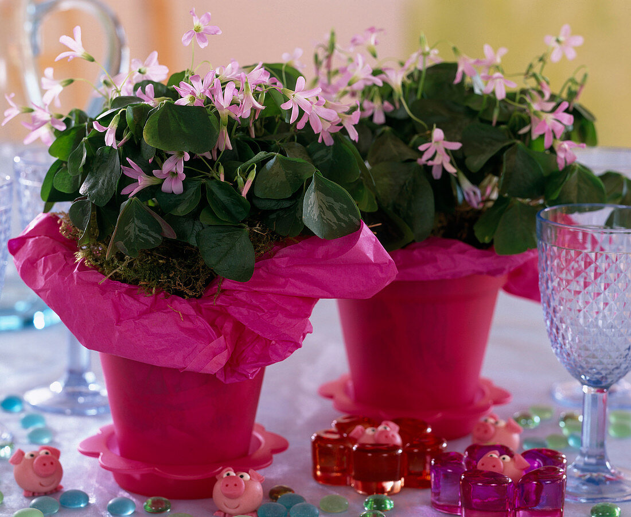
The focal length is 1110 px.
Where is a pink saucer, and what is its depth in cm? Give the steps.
Position in the image: (175, 474)
Endpoints: (81, 452), (287, 446)
Apparent size = sqrt((287 - 81)^2 + (452 - 446)^2) = 206 px
Physical size ≈ 12.0 cm
Distance = focal length * physical size / apparent size = 1110 * 12.0 / 206 = 64.7 cm
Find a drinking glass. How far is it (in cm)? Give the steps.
Position in the image: (77, 366)
Endpoints: (26, 150), (76, 413)
Apparent size = sqrt((76 - 26)^2 + (413 - 150)^2) = 268 px
Physical size ≈ 18.9 cm
Distance = focal length * physical size / apparent size = 1110 * 18.9 / 268 = 78.3 cm
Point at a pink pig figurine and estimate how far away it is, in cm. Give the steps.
Position in the image: (504, 465)
Endpoints: (479, 460), (527, 467)
Apparent size = sqrt((527 - 479)^2 + (467 - 460)^2) = 49 px
Physical size ≈ 2.8 cm
Distance = focal length * physical size / apparent size = 1110 * 2.8 / 49 = 63.4 cm
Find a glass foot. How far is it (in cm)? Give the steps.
Position in the image: (70, 396)
Endpoints: (24, 397), (106, 395)
Apparent size = sqrt((106 - 24)^2 + (397 - 395)^2) = 82 px
Physical size ≈ 5.9 cm
Distance = focal length * physical size / apparent size = 1110 * 5.9 / 82 = 79.9 cm
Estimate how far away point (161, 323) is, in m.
0.604
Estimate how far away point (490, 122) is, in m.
0.728
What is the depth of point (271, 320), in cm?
60.8
